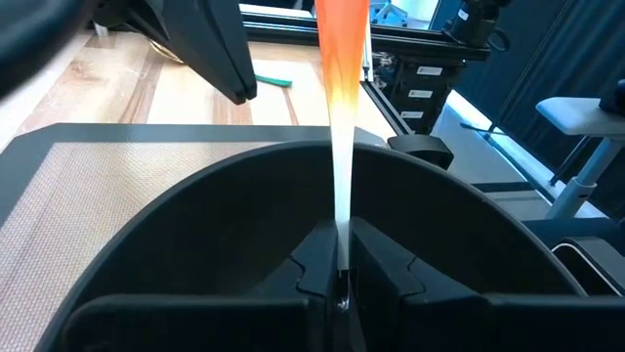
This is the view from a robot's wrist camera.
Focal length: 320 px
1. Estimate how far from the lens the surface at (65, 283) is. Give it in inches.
6.4 inches.
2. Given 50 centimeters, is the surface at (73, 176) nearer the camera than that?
Yes.
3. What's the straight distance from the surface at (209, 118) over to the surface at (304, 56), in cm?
20.7 centimeters.
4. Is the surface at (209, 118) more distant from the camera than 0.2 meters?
Yes.
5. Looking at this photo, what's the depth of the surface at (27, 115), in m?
0.256 meters.
